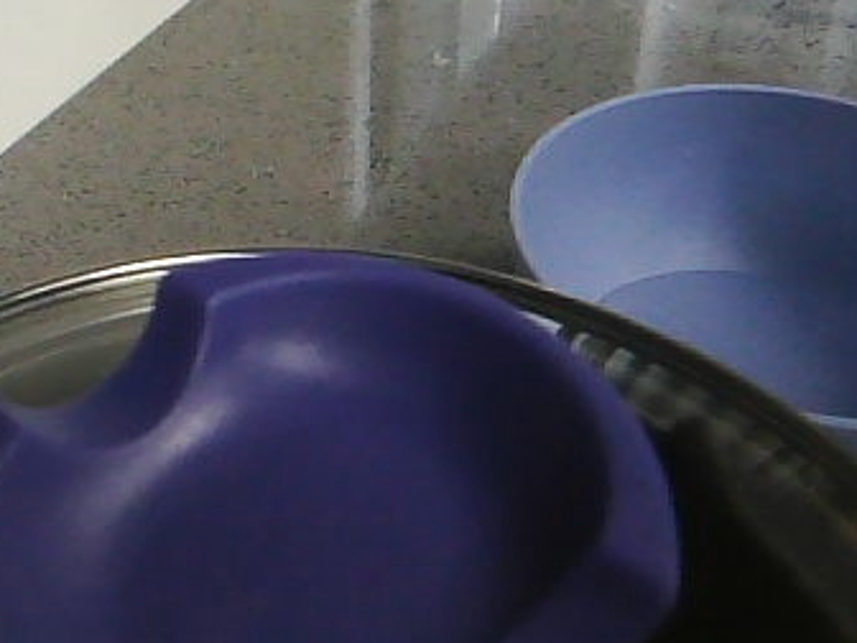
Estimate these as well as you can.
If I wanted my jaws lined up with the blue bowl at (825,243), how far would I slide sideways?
0.183 metres to the right.
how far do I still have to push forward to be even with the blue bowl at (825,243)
Approximately 0.272 metres.
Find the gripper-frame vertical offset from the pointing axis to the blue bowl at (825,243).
0.100 metres down.
